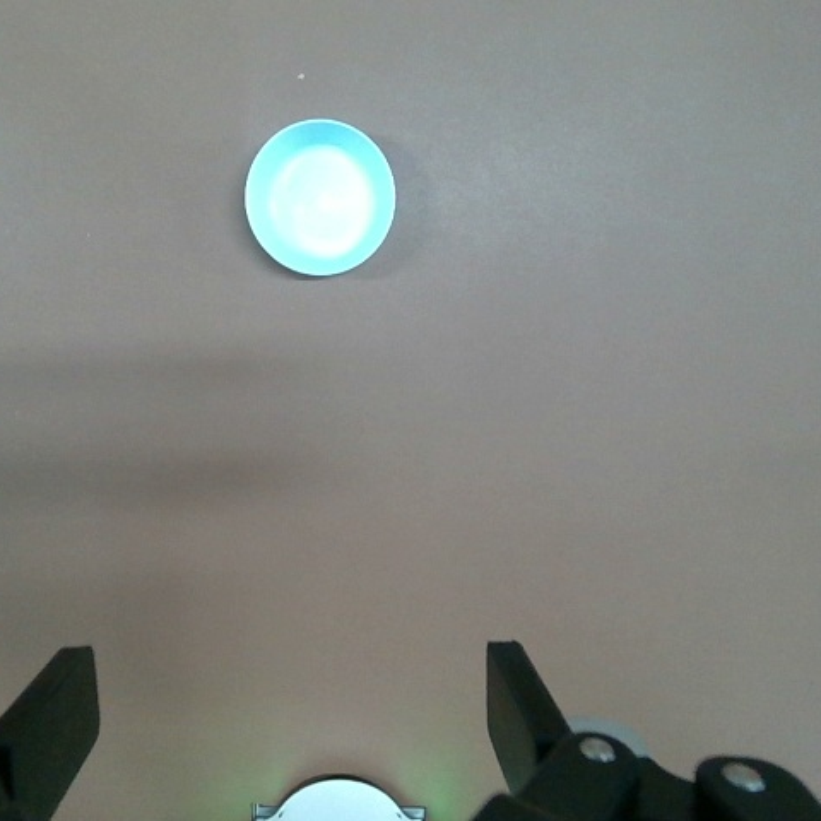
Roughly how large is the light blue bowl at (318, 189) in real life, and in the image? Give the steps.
Real size ≈ 12.4 cm
Edge pixels: (319, 120), (319, 274)
Size in the image = 274 − 120 = 154 px
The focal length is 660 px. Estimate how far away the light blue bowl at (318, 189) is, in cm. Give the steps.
Distance = focal length × real size ÷ size in the image = 660 × 12.4 ÷ 154 = 53.1 cm
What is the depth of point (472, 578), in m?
0.643
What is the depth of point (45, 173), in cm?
56.3
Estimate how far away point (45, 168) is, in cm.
56.1
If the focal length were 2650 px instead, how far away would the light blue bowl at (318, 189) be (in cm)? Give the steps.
Distance = focal length × real size ÷ size in the image = 2650 × 12.4 ÷ 154 = 213.4 cm
